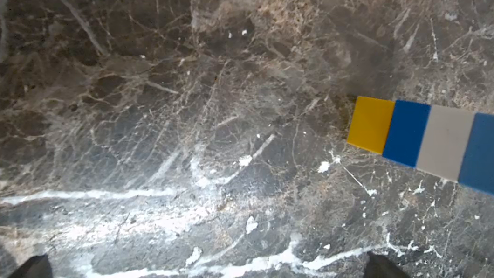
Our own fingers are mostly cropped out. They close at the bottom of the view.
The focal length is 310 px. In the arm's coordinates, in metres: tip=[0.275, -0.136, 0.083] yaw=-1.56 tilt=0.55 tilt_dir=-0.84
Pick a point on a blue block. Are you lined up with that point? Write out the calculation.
Blue block: at (489, 151)
Spot straight below the gripper: (147, 185)
Offset right in the picture ~ 0.130 m
Offset up in the picture ~ 0.024 m
Picture right, in the arm's axes = (cos(yaw), sin(yaw)) = (cos(-1.56), sin(-1.56)) = (0.011, -1.000)
Picture up, in the arm's axes = (-sin(yaw), cos(yaw)) = (1.000, 0.011)
Move = offset right * picture right + offset up * picture up = 0.130 * (0.011, -1.000) + 0.024 * (1.000, 0.011) = (0.025, -0.130) m
Target = tip + move = (0.275, -0.136) + (0.025, -0.130) = (0.300, -0.266) m
Length of the move = sqrt(0.025**2 + (-0.130)**2) = 0.132 m
Lined up (within 0.02 m)? 0.132 >= 0.02, so no
